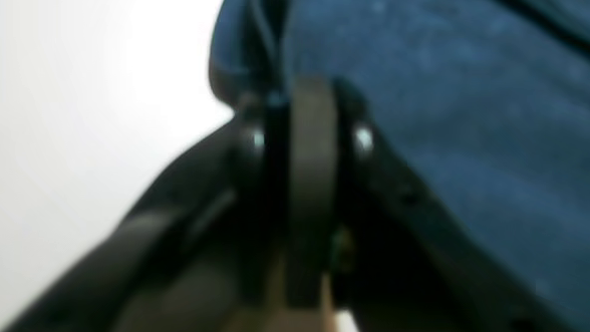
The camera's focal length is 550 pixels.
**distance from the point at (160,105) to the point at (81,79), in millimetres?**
19 mm

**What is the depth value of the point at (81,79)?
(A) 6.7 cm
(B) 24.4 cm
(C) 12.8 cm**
(C)

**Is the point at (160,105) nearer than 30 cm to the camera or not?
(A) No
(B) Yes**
(B)

